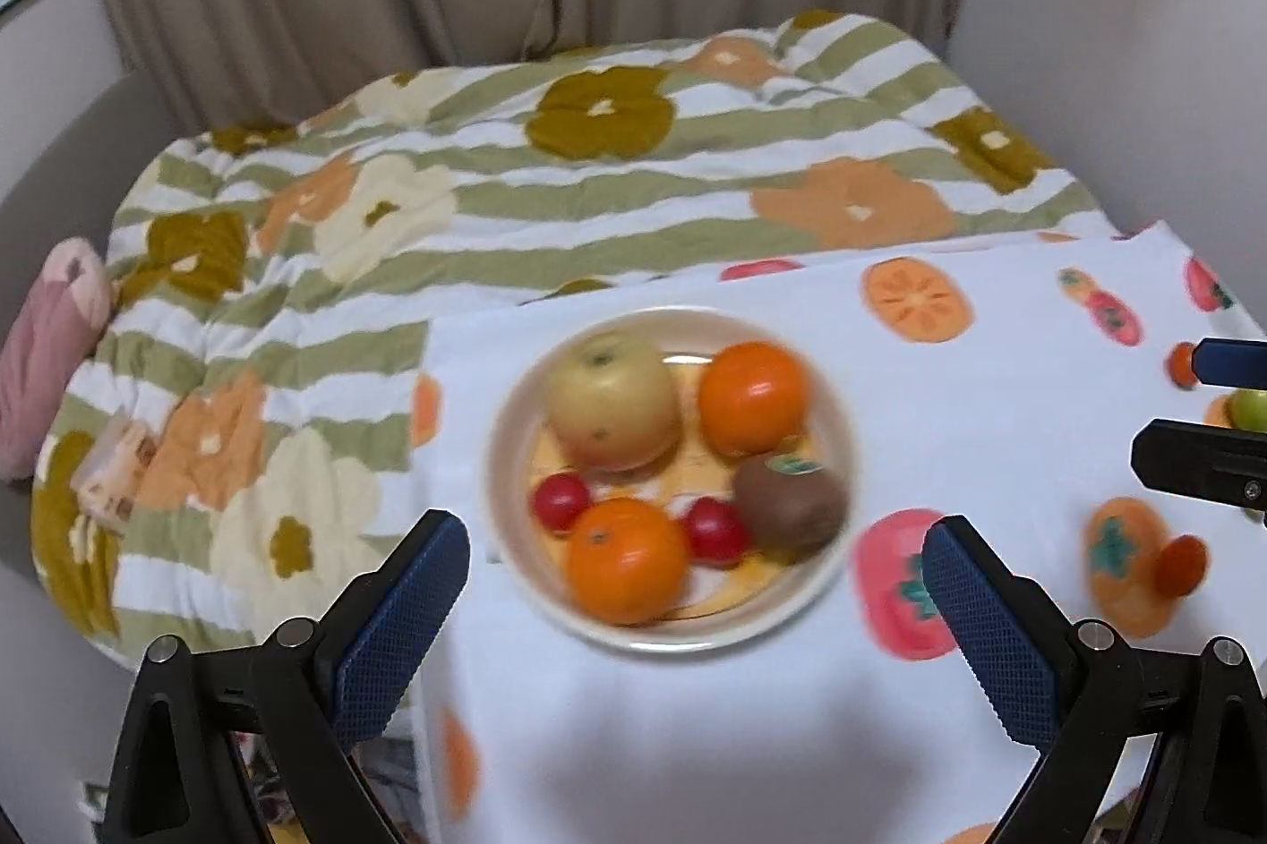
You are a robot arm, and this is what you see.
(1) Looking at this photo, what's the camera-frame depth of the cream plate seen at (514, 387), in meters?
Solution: approx. 0.298 meters
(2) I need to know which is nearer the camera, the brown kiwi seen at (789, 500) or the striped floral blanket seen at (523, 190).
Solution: the brown kiwi
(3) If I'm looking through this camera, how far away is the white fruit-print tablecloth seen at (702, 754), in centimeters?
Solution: approx. 21.0 centimeters
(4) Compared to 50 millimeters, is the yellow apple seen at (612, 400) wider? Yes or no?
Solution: yes
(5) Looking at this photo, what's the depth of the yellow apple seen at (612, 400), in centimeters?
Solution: approx. 25.8 centimeters
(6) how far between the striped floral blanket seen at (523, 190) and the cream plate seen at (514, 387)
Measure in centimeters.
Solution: approx. 55.5 centimeters
